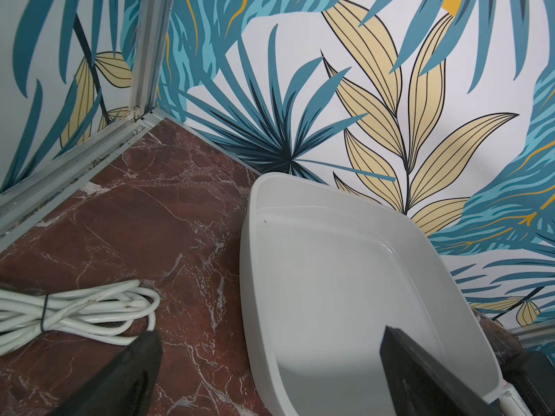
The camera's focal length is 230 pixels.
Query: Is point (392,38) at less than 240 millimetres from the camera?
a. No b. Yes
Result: a
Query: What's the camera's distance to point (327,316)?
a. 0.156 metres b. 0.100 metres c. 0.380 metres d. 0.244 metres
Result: c
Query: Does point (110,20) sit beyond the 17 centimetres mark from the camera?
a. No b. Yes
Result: b
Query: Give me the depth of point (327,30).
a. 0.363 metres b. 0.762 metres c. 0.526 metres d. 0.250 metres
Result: a
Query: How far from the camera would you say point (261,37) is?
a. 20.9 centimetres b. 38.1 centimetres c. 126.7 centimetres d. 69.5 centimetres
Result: b
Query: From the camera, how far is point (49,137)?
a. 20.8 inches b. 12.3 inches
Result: b
